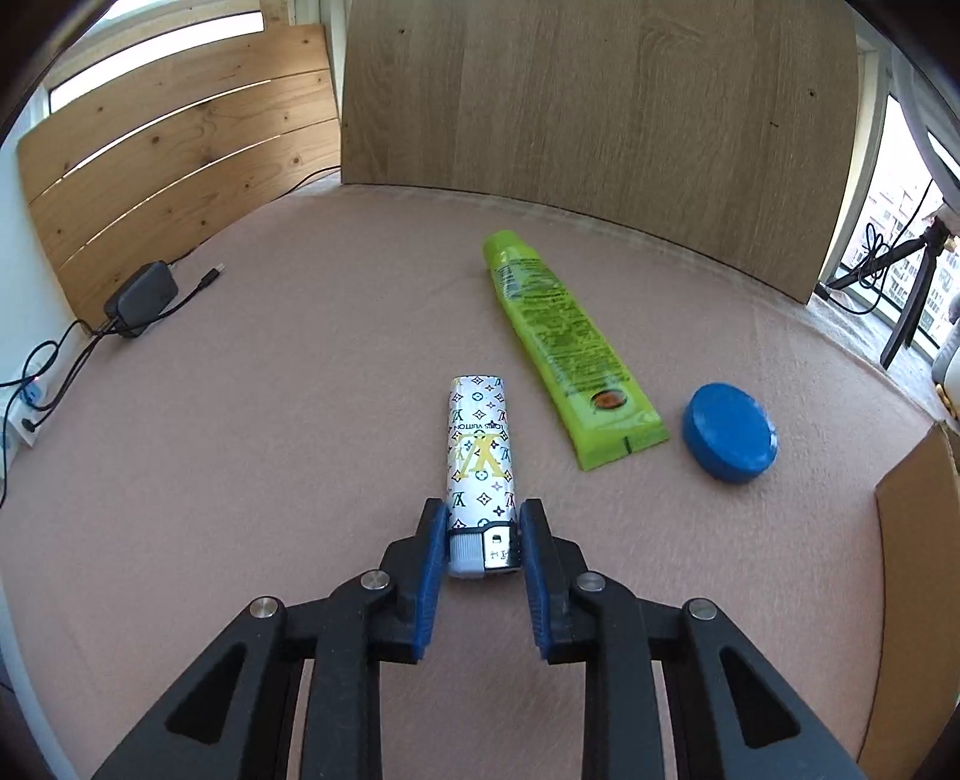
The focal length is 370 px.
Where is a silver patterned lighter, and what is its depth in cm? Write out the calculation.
Location: (480, 456)
Edges: (447, 477), (513, 474)
Size in the image = √((513 - 447)² + (477 - 474)²) = 66 px
True size ≈ 2.2 cm
Depth = focal length × true size / size in the image = 370 × 2.2 / 66 = 12.3 cm
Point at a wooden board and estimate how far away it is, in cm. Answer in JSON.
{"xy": [600, 108], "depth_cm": 22.7}
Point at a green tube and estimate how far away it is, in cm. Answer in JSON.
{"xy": [564, 348], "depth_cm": 16.3}
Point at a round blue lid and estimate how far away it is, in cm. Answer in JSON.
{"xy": [729, 441], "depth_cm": 13.1}
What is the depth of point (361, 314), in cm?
19.9
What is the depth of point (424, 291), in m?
0.213
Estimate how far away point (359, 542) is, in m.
0.120
